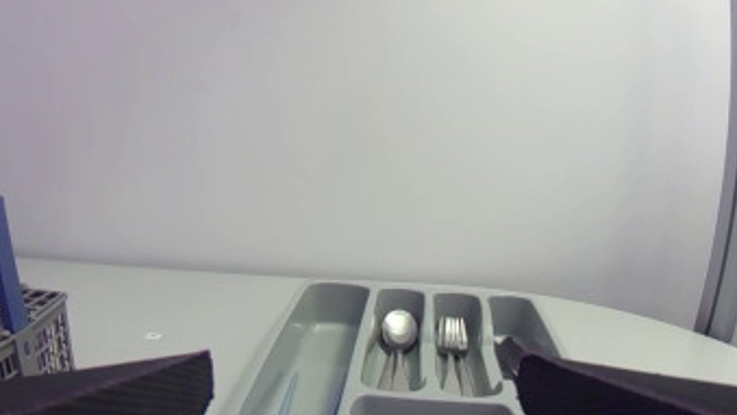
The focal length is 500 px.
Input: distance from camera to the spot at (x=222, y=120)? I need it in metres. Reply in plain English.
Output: Looking through the camera, the spot at (x=222, y=120) is about 0.763m away.
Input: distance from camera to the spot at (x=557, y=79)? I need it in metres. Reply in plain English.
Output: Looking through the camera, the spot at (x=557, y=79) is about 0.763m away.
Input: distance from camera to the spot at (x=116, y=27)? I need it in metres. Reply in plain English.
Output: Looking through the camera, the spot at (x=116, y=27) is about 0.726m away.
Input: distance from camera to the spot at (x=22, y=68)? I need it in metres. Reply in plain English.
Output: Looking through the camera, the spot at (x=22, y=68) is about 0.731m away.
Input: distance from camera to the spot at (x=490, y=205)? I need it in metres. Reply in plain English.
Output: Looking through the camera, the spot at (x=490, y=205) is about 0.799m away.
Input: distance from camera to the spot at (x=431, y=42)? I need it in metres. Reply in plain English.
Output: Looking through the camera, the spot at (x=431, y=42) is about 0.748m away.
